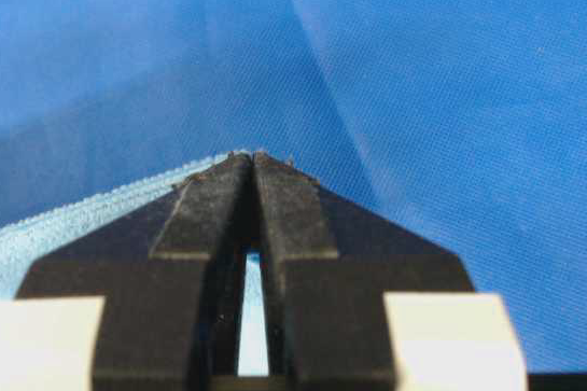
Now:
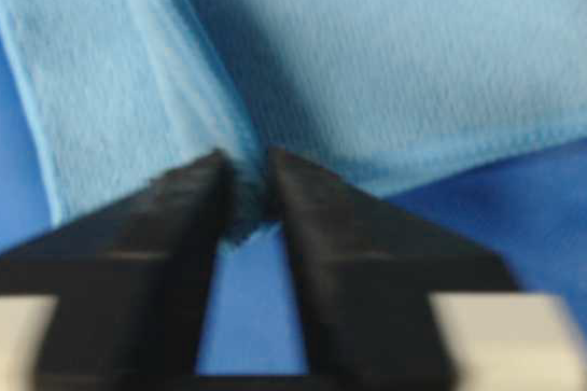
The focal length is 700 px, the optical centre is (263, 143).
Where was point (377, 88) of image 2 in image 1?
out of view
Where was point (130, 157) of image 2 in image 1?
out of view
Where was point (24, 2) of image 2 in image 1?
out of view
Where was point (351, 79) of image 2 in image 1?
out of view
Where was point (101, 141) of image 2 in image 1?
out of view
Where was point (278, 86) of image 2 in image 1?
out of view
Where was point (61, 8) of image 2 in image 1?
out of view
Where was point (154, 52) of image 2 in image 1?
out of view
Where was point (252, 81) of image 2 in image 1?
out of view
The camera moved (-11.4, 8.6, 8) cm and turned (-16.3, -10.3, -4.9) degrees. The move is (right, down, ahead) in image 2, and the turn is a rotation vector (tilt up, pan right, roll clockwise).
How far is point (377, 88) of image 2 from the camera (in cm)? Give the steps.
Same point in image 1: out of view, so can't triangulate
Depth by eye ≈ 17.7 cm
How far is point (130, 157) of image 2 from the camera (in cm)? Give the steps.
Same point in image 1: out of view, so can't triangulate
Depth by eye ≈ 18.0 cm
